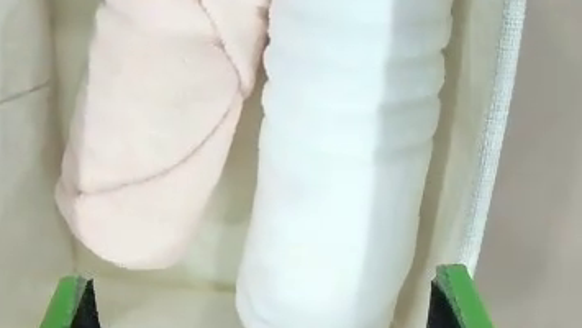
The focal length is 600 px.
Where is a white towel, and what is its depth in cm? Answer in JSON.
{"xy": [346, 145], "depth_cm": 24.6}
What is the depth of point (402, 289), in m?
0.293
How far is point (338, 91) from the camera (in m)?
0.240
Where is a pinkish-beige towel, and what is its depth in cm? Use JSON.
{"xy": [182, 31], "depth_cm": 24.4}
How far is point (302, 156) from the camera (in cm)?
25.6
